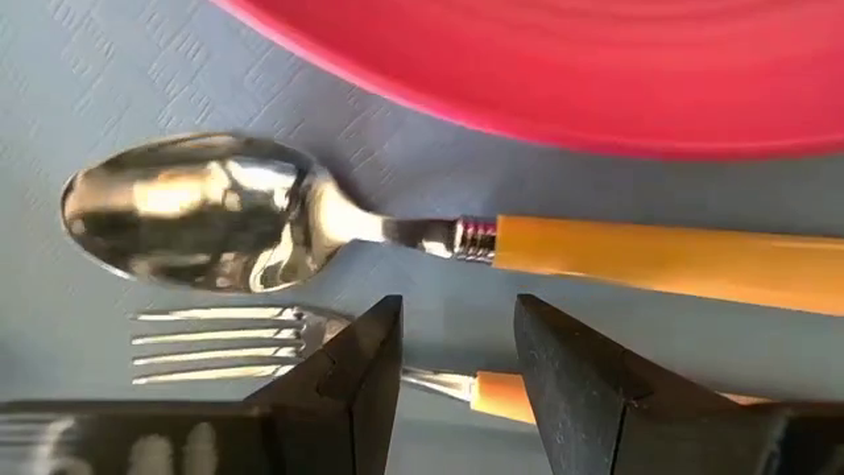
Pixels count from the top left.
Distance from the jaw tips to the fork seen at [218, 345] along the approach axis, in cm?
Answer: approximately 1.5 cm
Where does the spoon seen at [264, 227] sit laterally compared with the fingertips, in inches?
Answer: 1.9 in to the left
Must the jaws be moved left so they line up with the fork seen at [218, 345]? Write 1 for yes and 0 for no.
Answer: 1
